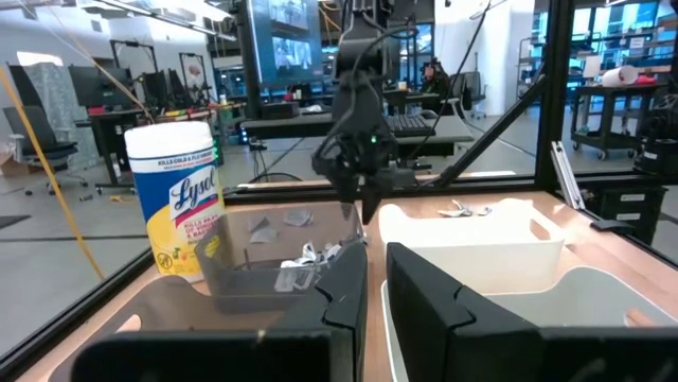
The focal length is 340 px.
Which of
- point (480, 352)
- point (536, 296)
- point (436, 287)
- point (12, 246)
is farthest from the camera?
point (12, 246)

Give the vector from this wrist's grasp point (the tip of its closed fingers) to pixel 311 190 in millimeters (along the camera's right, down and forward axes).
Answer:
(-81, -29, 708)

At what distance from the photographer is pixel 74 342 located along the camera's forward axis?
370 mm

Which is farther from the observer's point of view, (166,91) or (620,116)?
(166,91)

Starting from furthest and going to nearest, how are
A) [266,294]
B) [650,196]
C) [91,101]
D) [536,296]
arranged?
1. [91,101]
2. [650,196]
3. [266,294]
4. [536,296]

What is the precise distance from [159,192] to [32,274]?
109.40 inches

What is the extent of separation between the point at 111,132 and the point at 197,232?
14.706 ft

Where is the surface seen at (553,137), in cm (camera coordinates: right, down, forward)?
(42.5, -11.5, 68.4)

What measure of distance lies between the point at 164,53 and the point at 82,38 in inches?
36.69

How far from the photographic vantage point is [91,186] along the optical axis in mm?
4195

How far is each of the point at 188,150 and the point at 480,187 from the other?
1.934ft

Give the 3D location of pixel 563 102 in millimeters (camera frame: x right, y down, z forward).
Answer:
(430, -179, 661)

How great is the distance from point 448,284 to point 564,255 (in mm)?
498

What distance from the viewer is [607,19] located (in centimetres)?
393.5

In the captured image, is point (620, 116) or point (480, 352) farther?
point (620, 116)

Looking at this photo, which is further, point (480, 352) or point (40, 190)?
point (40, 190)

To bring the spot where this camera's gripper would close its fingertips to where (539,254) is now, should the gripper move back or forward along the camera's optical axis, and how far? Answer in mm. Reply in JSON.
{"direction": "forward", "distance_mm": 251}

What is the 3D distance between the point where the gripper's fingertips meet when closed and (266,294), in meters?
0.303

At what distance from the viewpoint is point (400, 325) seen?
0.087 metres

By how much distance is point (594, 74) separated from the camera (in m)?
3.563

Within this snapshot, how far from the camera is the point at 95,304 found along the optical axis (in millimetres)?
424

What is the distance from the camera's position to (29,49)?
395.7 centimetres

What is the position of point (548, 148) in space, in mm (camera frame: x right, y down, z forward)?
(420, -95, 693)

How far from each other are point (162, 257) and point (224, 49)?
500.7 cm

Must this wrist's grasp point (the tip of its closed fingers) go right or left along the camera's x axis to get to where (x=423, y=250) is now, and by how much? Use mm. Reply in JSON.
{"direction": "right", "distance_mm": 74}

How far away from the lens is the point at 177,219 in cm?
43.5

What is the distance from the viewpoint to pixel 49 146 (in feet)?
12.028
